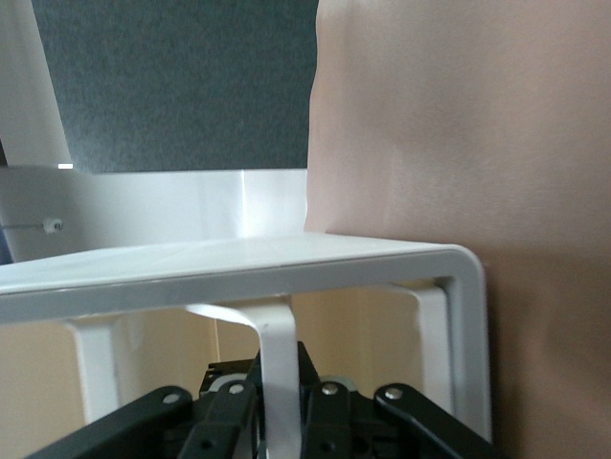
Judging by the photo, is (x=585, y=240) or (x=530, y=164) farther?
(x=530, y=164)

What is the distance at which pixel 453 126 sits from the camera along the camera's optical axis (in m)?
0.19

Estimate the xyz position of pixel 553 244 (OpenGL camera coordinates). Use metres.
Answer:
(0.086, -0.005, -0.128)

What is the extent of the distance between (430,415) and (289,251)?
106mm

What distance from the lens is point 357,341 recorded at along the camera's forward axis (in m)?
0.26

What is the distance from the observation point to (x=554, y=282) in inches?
5.02

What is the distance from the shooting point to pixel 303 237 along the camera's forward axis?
366 mm

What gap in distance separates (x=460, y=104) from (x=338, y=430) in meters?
0.16

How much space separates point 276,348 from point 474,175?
11.8 centimetres

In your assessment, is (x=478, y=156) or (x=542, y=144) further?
(x=478, y=156)

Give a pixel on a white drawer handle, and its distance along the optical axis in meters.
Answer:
(276, 359), 0.128 meters

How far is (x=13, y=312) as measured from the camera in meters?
0.13

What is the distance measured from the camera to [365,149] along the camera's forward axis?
0.32 meters

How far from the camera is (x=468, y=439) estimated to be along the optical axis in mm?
92

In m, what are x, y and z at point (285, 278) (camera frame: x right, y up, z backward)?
(-0.007, -0.018, -0.137)

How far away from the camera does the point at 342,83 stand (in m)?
0.38

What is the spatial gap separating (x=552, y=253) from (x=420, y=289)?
1.98 inches

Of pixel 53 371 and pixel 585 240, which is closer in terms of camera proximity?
pixel 585 240
